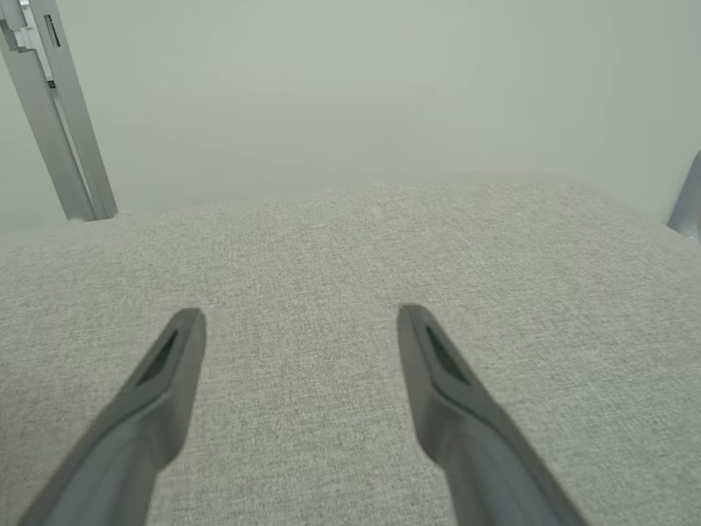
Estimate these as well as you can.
Q1. Given pixel (525, 375) and pixel (664, 254), return the one farther from the camera.
A1. pixel (664, 254)

Q2. Would pixel (84, 216) be more than 50 centimetres from the camera in this shot? Answer yes or no.
A2. yes

Q3. How distant is pixel (61, 90) from pixel (533, 392)? No need to be exact.
A3. approx. 62 centimetres

Q4. Report the depth value at pixel (60, 183). No need to be exact.
A4. approx. 62 centimetres

Q5. Estimate the real-world distance between pixel (525, 375) and pixel (235, 72). No need to be exact.
A5. approx. 53 centimetres

Q6. Straight-line distance, pixel (84, 216) to pixel (664, 254)? No need to be exact.
A6. approx. 67 centimetres

